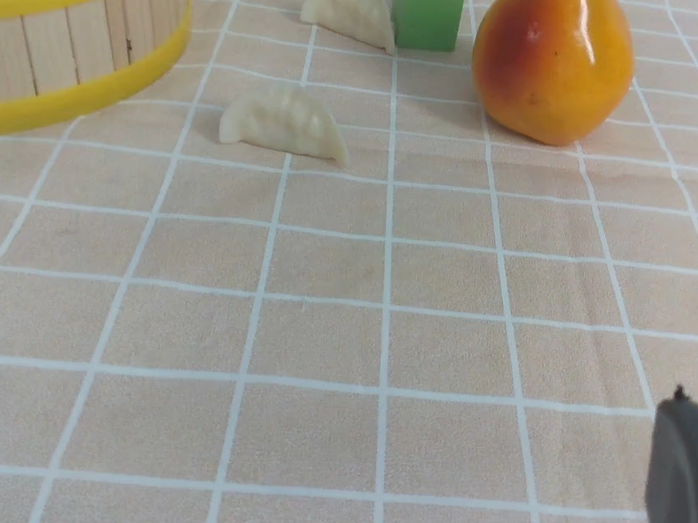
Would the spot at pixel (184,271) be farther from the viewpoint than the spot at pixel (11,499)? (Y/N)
Y
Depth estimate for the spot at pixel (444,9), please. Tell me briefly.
About 42.3 cm from the camera.
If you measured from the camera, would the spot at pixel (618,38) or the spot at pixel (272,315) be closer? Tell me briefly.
The spot at pixel (272,315).
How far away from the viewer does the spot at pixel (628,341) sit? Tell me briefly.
That's 28.4 cm.
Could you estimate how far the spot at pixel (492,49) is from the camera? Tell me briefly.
Its depth is about 35.7 cm.
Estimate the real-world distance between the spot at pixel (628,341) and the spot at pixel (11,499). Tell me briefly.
About 21.7 cm apart.
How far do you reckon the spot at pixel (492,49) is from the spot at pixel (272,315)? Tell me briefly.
Best guess: 17.2 cm.
